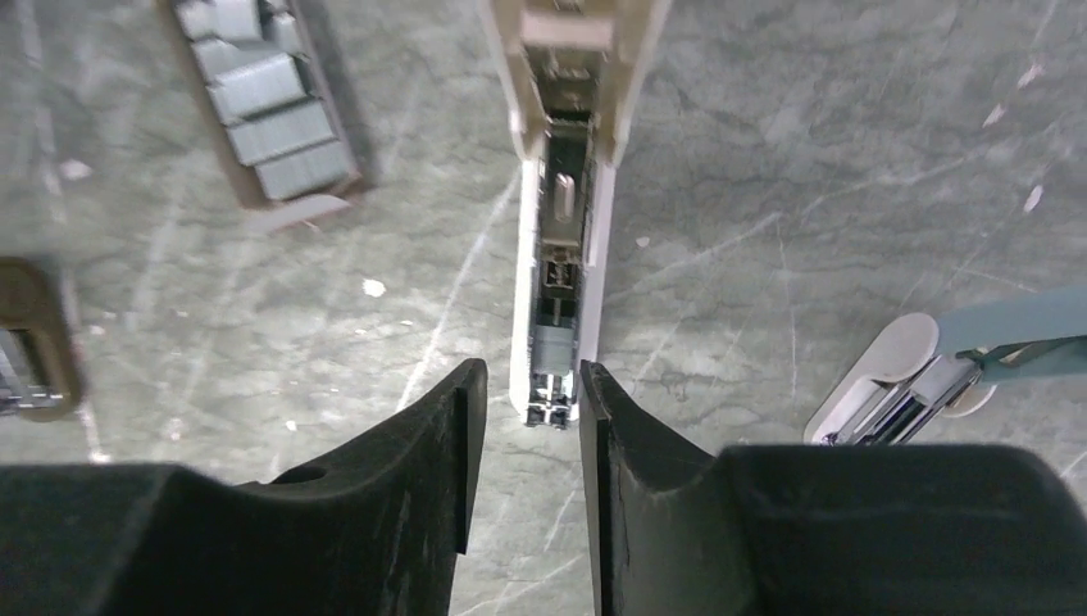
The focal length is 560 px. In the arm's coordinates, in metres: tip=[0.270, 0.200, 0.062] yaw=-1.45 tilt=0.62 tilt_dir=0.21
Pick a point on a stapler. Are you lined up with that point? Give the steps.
Stapler: pixel (933, 365)
Where the gripper would land if it went straight down: (540, 344)
Gap right in the picture ~ 0.126 m
Gap up in the picture ~ -0.007 m
Picture right, in the arm's axes = (cos(yaw), sin(yaw)) = (cos(-1.45), sin(-1.45)) = (0.121, -0.993)
Picture up, in the arm's axes = (-sin(yaw), cos(yaw)) = (0.993, 0.121)
Move = gap right * picture right + gap up * picture up = 0.126 * (0.121, -0.993) + (-0.007) * (0.993, 0.121) = (0.008, -0.126) m
Goal = tip + move = (0.270, 0.200) + (0.008, -0.126) = (0.278, 0.074) m
Distance to move = sqrt(0.008**2 + (-0.126)**2) = 0.126 m
Lined up (within 0.02 m)? 0.126 >= 0.02, so no
